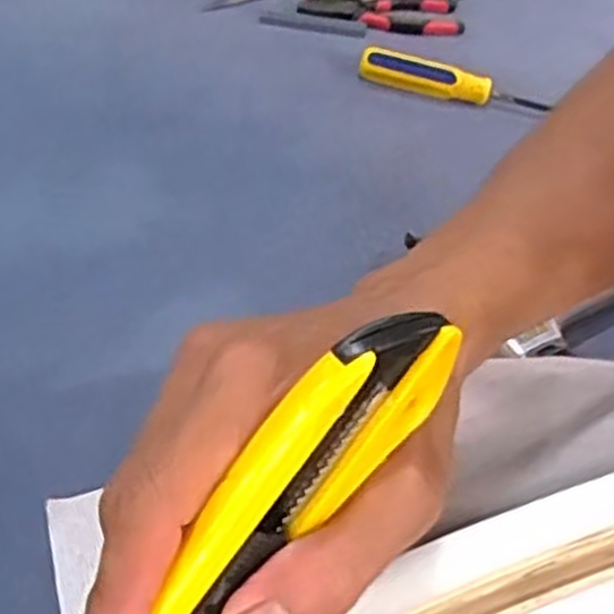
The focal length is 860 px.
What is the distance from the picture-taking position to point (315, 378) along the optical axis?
223mm

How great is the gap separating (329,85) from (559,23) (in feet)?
0.84

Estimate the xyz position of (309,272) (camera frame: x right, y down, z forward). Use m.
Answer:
(0.001, -0.026, 0.624)

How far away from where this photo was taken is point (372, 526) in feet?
0.76

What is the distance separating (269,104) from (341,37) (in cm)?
11.4

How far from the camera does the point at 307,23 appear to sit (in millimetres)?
801

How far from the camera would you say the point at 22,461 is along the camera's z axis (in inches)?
19.87

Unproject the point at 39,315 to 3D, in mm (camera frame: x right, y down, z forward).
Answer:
(-180, 6, 566)

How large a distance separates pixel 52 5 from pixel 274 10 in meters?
0.22

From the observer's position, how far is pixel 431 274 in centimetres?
29.5

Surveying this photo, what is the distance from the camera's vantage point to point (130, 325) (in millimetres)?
573

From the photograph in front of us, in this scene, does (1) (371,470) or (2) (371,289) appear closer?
(1) (371,470)

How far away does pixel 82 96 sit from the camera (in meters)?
0.71

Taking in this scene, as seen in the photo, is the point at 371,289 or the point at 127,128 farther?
the point at 127,128

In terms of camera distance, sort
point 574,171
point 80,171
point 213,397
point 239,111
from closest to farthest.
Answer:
point 213,397
point 574,171
point 80,171
point 239,111

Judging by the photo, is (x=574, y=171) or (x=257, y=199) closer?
(x=574, y=171)

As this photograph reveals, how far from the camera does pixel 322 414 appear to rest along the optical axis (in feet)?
0.71

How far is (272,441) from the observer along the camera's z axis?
0.22 meters

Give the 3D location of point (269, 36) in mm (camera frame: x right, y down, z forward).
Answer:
(-35, -253, 785)

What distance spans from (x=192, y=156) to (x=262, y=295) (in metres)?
0.15

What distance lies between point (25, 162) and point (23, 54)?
0.15 metres

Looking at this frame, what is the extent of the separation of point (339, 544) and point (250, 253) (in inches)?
16.34

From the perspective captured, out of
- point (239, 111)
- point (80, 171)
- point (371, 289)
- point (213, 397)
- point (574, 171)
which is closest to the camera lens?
point (213, 397)
